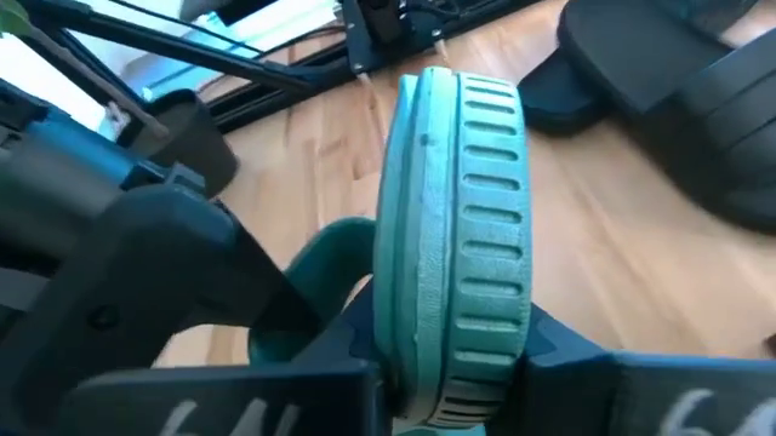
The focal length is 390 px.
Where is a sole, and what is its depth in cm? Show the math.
Pixel: (455, 303)
Opposite edges: (375, 246), (530, 250)
Size in the image = sqrt((530 - 375)^2 + (250 - 246)^2) = 155 px
Actual size: about 2.6 cm
Distance = focal length * actual size / size in the image = 390 * 2.6 / 155 = 6.5 cm
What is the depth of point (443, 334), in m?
0.063
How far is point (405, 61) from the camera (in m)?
0.513
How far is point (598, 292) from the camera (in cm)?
28.5
